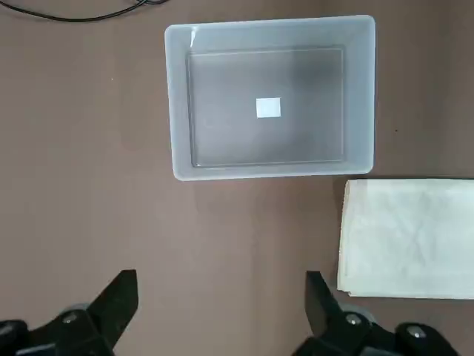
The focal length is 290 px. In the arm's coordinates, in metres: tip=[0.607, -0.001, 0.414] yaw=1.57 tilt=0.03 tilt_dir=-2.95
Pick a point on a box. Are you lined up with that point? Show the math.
Box: pixel (178, 104)
Spot straight below the gripper: (238, 186)
Gap right in the picture ≈ -0.101 m
Gap up in the picture ≈ 0.150 m
Picture right, in the arm's axes = (cos(yaw), sin(yaw)) = (cos(1.57), sin(1.57)) = (0.001, 1.000)
Picture up, in the arm's axes = (-sin(yaw), cos(yaw)) = (-1.000, 0.001)
Move = gap right × picture right + gap up × picture up = -0.101 × (0.001, 1.000) + 0.150 × (-1.000, 0.001) = (-0.150, -0.101) m
Target = tip + move = (0.607, -0.001) + (-0.150, -0.101) = (0.457, -0.102) m
Distance to move = √((-0.150)² + (-0.101)²) = 0.181 m
Lined up (within 0.02 m)? 0.181 ≥ 0.02, so no
